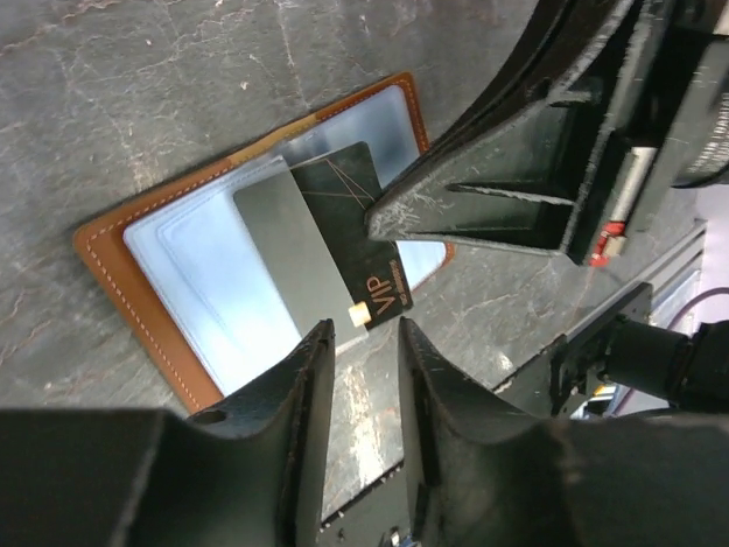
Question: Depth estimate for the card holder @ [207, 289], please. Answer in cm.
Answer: roughly 16.6 cm

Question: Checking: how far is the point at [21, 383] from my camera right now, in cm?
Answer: roughly 14.4 cm

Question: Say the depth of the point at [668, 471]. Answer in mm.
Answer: roughly 31 mm

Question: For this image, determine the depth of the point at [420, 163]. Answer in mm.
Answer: roughly 178 mm

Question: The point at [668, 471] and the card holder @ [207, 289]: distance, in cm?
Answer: roughly 15.6 cm

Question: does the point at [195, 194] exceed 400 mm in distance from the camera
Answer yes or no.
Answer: no

